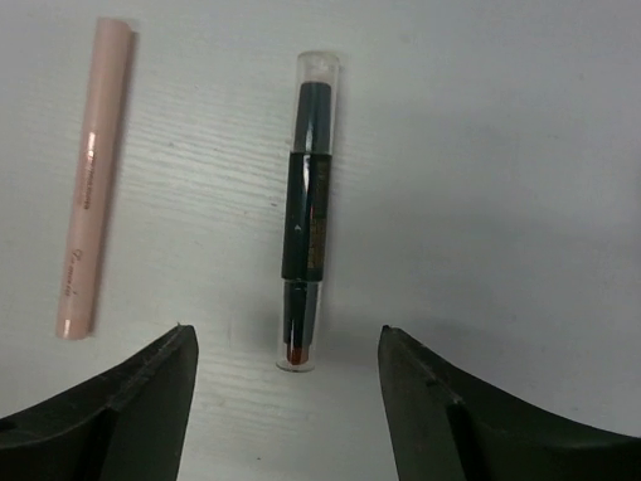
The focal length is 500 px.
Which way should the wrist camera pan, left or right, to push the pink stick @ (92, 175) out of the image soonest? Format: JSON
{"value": "right"}
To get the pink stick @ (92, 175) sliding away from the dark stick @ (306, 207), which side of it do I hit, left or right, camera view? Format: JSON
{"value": "right"}
